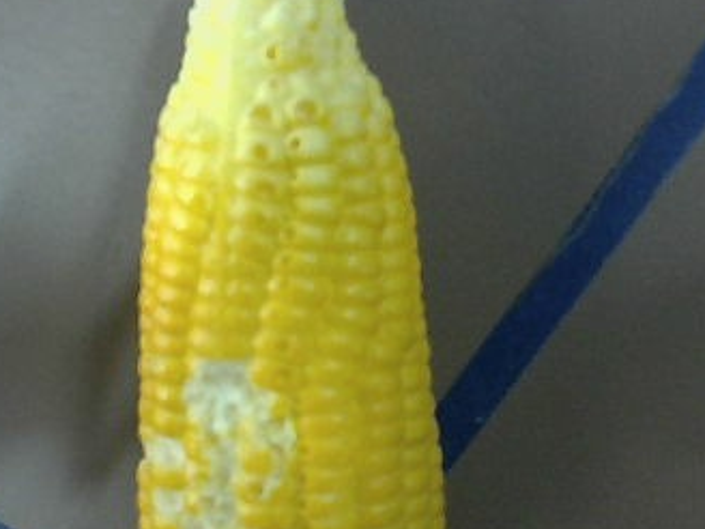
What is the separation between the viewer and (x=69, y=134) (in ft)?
0.57

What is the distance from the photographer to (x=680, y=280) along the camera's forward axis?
198mm

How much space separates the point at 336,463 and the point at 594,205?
7.8 cm

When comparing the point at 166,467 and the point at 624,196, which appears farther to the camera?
the point at 624,196

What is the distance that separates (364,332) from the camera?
0.476ft

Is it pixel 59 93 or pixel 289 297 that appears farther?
pixel 59 93

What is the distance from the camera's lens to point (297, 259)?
0.460 feet

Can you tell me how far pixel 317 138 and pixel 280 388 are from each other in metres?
0.04

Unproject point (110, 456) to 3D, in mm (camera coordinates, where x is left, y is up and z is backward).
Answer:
(46, -37, -187)

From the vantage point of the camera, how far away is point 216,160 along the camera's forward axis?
0.459 feet

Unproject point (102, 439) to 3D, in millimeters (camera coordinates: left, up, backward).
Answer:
(47, -33, -186)

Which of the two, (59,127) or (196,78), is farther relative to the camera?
(59,127)

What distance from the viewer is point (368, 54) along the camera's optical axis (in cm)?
17.9

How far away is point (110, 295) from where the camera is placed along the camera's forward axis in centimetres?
18.1

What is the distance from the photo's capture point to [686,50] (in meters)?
0.19

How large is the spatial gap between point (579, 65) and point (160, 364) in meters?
0.09

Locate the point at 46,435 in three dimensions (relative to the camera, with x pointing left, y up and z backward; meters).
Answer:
(0.057, -0.032, -0.184)

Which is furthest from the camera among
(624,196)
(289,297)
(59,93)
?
(624,196)

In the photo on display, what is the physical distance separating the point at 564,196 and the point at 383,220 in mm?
57

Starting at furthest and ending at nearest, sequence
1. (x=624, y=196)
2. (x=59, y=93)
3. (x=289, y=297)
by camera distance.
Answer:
1. (x=624, y=196)
2. (x=59, y=93)
3. (x=289, y=297)

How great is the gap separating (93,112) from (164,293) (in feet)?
0.15

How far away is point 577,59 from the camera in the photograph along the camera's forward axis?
0.18m
